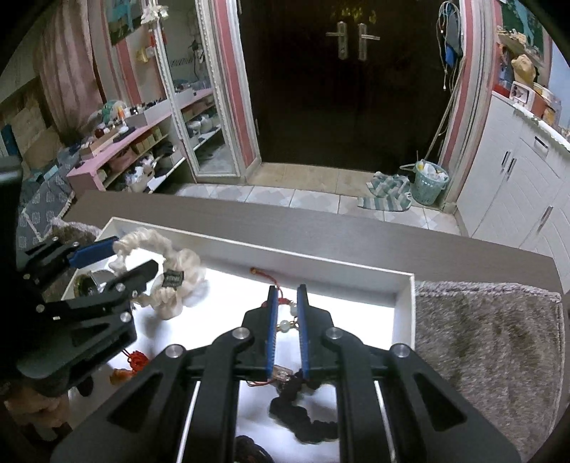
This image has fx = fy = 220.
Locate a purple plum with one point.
can't see any purple plum
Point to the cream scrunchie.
(171, 271)
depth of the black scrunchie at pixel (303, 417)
roughly 4.0 inches
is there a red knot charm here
yes
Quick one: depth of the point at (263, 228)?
roughly 9.1 inches
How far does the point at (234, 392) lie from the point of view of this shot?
roughly 1.9 inches
